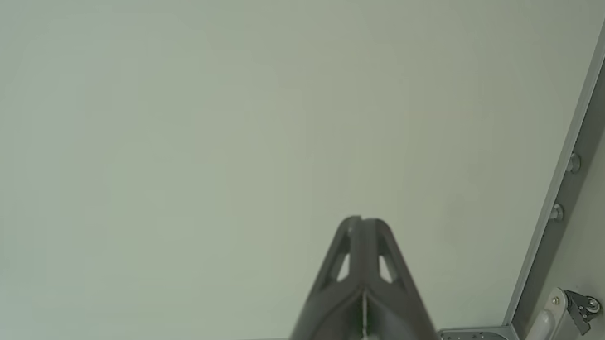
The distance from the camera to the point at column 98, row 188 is 28 inches.
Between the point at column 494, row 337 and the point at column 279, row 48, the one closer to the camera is the point at column 279, row 48.
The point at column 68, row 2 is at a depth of 23 inches.
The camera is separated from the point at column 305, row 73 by 25 inches.
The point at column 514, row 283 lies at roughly 32 inches from the camera.
